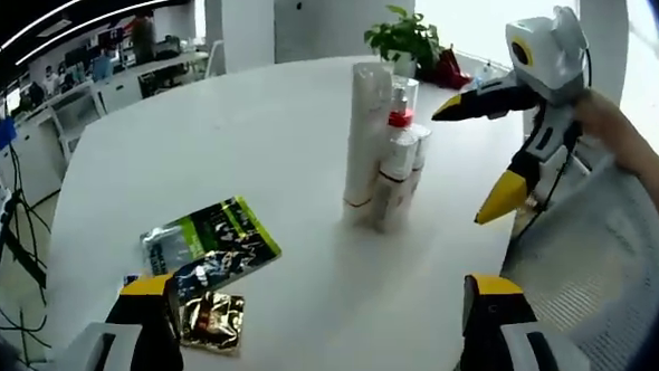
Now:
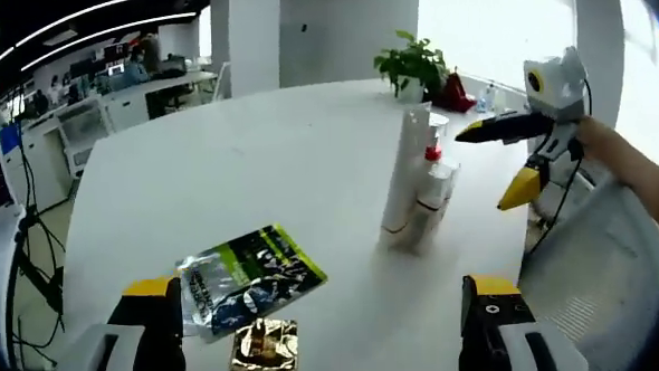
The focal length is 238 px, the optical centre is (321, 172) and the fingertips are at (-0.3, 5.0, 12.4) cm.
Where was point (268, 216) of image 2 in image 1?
[234, 189]
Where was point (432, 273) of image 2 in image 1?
[401, 252]
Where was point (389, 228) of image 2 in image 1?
[351, 201]
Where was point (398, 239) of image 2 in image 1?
[363, 214]
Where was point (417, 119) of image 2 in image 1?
[370, 74]
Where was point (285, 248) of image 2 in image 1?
[244, 221]
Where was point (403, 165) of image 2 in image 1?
[360, 130]
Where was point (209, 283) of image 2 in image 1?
[168, 255]
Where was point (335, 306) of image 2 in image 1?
[286, 283]
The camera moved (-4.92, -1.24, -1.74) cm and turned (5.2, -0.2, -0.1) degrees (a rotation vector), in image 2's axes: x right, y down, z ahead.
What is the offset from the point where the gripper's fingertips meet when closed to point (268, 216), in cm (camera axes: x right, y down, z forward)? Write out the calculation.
Match in image 1: (234, 189)
Lens distortion: too large to triangulate
Depth ≈ 34.7 cm
Right of the camera ≈ -7.9 cm
Down from the camera ≈ 6.6 cm
Offset = (right, down, depth) - fingertips = (-7.9, 6.6, 34.7) - (-0.3, 5.0, 12.4) = (-7.6, 1.6, 22.3) cm
Between the fingers? no
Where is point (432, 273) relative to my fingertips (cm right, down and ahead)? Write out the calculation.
Match in image 1: (401, 252)
Lens distortion: too large to triangulate
Depth ≈ 25.6 cm
Right of the camera ≈ 14.1 cm
Down from the camera ≈ 12.7 cm
Offset = (right, down, depth) - fingertips = (14.1, 12.7, 25.6) - (-0.3, 5.0, 12.4) = (14.4, 7.7, 13.2) cm
Between the fingers? no
